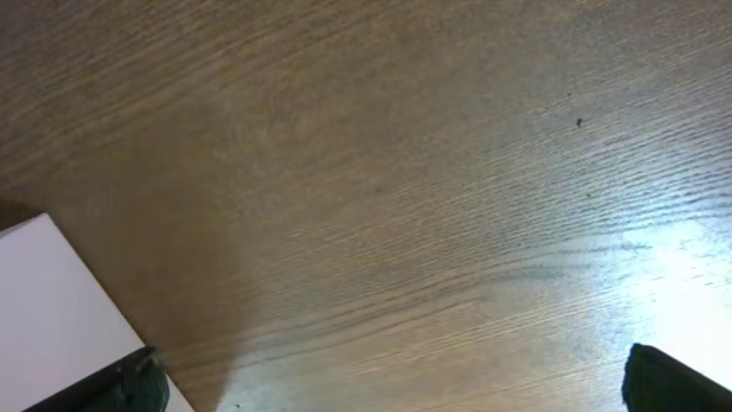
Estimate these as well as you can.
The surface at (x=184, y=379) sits 32.2 cm from the camera.
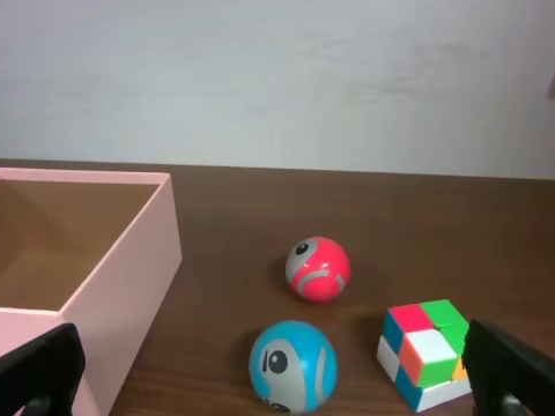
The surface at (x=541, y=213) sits 51.5 cm from the camera.
